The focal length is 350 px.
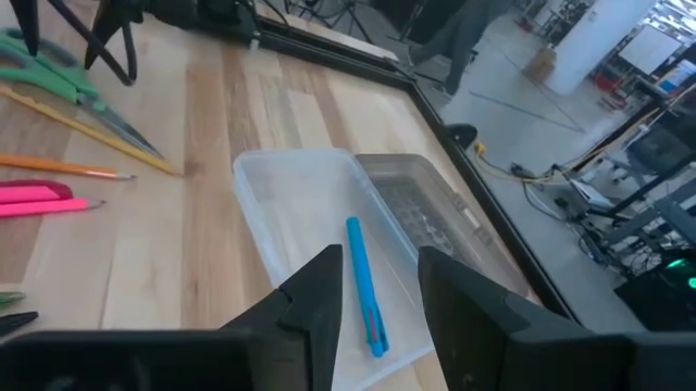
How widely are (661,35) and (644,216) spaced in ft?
8.431

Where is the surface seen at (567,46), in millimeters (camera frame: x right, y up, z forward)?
(2872, 2027, 4632)

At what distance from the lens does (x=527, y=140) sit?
367.3 cm

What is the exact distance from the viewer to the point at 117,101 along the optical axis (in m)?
0.340

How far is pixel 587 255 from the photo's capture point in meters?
2.614

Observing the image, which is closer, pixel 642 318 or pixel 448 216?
pixel 448 216

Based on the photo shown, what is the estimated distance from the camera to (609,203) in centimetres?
311.0

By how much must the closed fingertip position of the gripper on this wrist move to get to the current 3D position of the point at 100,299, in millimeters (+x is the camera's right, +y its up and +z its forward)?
(-169, -45, 112)

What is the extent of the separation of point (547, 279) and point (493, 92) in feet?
14.280

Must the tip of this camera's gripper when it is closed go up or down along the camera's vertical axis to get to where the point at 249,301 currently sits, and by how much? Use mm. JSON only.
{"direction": "down", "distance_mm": 59}

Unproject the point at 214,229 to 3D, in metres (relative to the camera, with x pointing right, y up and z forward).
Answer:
(-0.113, -0.026, 0.294)

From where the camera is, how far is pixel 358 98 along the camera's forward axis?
0.585m

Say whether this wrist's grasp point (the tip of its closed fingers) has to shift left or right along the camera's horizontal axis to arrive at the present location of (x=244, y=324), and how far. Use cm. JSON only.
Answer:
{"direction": "left", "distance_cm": 2.9}

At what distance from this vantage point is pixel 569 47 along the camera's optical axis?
461.4 centimetres

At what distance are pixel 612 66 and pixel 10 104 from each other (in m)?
5.662

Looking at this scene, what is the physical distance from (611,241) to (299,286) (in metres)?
3.448

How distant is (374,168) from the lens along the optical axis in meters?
0.439

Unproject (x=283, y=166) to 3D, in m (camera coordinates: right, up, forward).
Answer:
(-0.066, 0.032, 0.348)

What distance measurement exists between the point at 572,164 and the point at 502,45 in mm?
2949

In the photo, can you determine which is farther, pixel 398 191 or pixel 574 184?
pixel 574 184

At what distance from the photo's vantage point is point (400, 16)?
4271mm

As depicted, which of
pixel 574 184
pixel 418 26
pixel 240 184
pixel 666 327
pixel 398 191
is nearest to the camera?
pixel 240 184

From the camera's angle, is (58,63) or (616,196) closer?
(58,63)

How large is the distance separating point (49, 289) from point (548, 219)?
3056 mm

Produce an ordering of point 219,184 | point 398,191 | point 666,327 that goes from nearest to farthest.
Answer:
point 219,184
point 398,191
point 666,327

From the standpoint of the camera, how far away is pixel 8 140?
0.866 feet

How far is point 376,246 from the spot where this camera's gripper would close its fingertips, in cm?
25.0
